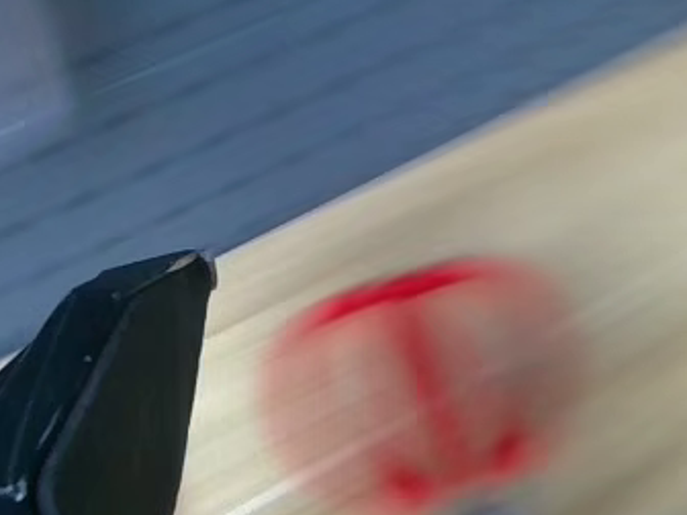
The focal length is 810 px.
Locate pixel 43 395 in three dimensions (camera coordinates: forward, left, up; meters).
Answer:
(0.071, 0.025, -0.012)

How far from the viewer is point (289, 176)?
0.315 m

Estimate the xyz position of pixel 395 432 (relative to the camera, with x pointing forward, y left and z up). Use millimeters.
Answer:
(268, -18, -57)

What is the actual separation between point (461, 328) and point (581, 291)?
44 millimetres

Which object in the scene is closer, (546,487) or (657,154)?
(546,487)

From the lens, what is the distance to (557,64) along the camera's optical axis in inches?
12.26

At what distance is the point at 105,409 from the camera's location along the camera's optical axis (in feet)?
0.241

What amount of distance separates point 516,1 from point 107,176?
15.7 cm

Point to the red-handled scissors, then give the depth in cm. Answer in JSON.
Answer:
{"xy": [422, 389], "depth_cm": 27.4}

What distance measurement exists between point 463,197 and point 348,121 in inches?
2.12

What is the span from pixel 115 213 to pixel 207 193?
0.110ft

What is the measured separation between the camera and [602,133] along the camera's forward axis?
0.314 metres

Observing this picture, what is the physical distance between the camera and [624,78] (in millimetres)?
326

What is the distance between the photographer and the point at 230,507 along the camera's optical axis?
269 mm

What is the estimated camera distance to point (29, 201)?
0.284m

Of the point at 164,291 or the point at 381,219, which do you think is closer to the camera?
the point at 164,291

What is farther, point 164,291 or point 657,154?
point 657,154

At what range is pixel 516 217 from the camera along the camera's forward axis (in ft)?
0.992
